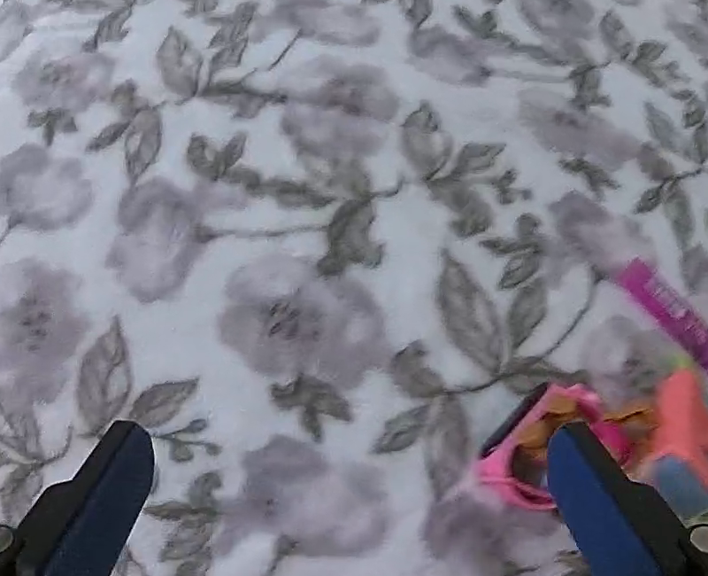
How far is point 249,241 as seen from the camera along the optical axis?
247mm

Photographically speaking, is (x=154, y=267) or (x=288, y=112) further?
(x=288, y=112)

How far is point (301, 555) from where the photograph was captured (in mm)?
203

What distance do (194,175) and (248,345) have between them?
90 mm

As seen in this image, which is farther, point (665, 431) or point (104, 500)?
point (665, 431)

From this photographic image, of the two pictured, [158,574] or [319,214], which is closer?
[158,574]

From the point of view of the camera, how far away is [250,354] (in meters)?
0.230

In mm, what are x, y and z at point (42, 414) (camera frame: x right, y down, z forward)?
(-140, 57, 212)

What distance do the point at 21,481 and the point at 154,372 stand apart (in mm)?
83

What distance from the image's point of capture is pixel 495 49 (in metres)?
0.303

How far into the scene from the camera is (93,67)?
27.7 cm

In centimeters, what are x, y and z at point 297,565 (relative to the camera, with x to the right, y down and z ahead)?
(-2.3, 11.3, 20.1)

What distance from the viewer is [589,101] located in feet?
0.970

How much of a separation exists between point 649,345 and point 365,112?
0.190 metres

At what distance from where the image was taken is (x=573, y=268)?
0.256 m

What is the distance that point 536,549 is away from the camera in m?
0.210

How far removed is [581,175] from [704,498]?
18.0 centimetres

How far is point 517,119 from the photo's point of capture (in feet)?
0.929

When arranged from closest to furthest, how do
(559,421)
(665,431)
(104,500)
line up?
(104,500) → (665,431) → (559,421)

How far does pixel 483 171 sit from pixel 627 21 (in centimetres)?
19.9

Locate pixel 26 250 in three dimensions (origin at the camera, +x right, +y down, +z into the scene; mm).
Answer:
(-164, -18, 237)

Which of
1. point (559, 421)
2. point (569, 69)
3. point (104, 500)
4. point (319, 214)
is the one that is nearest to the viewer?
point (104, 500)

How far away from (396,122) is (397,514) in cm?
19.1
